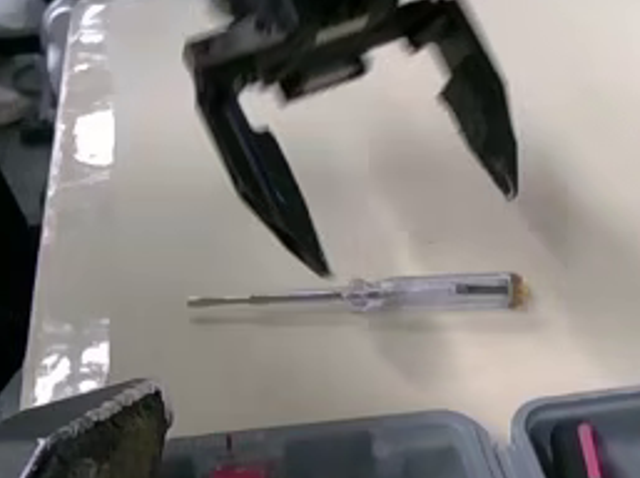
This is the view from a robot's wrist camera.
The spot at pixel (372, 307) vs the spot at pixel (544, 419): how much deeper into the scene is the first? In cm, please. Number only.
8.5
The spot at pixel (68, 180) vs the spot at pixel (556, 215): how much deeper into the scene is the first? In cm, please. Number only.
7.5
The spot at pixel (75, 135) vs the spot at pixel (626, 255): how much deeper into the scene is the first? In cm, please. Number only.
16.6
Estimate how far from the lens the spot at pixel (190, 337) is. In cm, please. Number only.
37.9
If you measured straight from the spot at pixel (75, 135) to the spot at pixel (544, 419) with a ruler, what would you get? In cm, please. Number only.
36.4
